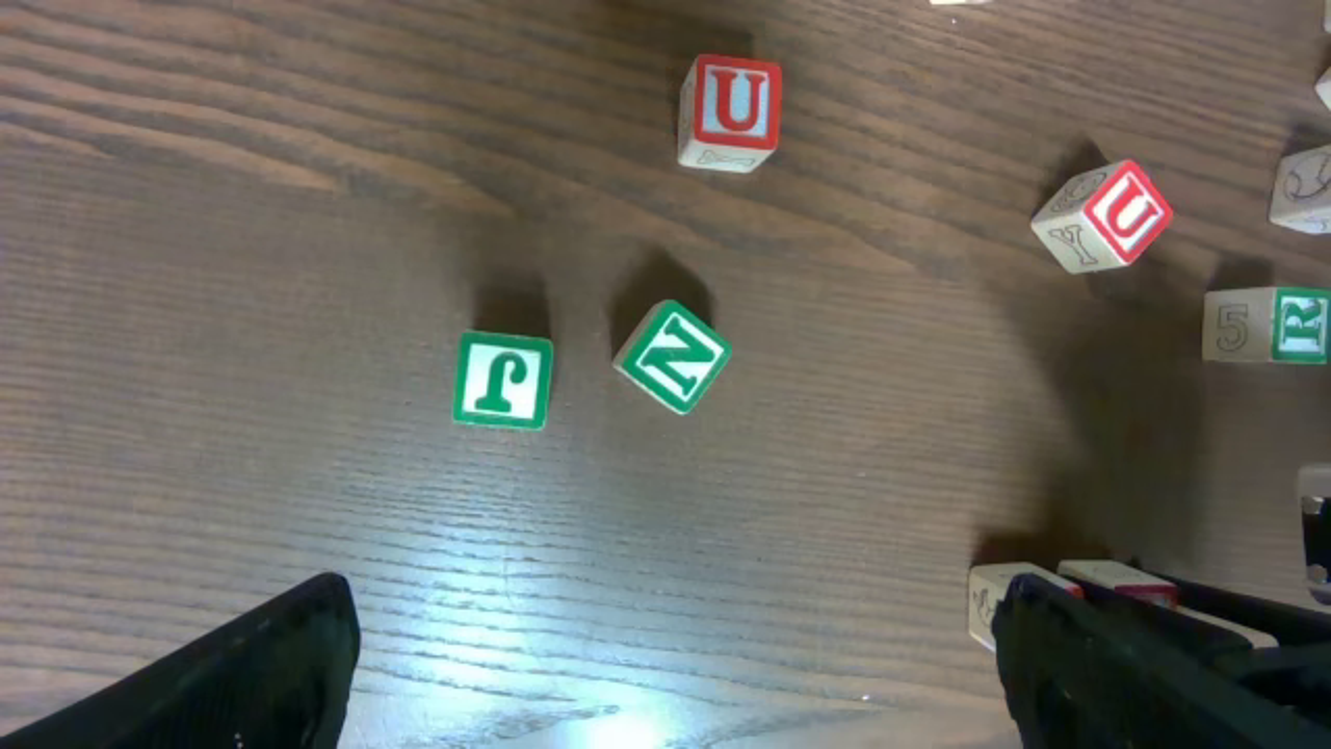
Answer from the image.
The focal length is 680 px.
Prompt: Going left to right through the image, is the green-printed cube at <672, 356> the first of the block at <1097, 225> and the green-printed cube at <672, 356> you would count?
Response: Yes.

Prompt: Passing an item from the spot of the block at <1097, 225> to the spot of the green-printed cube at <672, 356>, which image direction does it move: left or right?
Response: Left.

